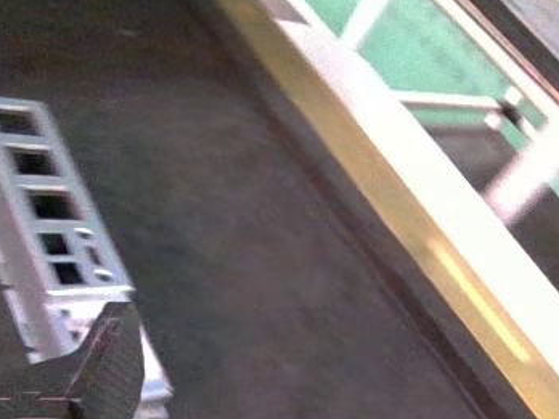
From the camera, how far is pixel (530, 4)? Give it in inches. 46.0
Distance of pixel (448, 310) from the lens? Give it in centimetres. 31.8
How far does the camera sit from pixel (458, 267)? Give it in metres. 0.341
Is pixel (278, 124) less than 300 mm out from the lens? no
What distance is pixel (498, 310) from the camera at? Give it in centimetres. 32.8
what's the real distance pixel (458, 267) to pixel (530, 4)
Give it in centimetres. 96.2
